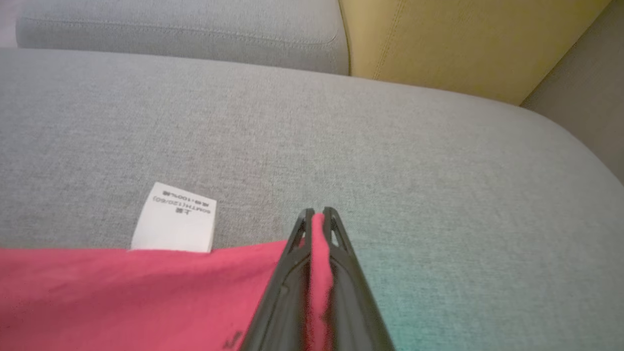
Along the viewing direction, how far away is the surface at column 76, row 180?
13.8 centimeters
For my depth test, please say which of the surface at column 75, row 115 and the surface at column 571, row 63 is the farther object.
The surface at column 571, row 63
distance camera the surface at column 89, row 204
13.0 centimeters
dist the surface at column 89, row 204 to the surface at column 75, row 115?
8.6 centimeters
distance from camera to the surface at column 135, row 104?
18.8 centimeters
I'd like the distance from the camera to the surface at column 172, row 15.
38.6 centimeters
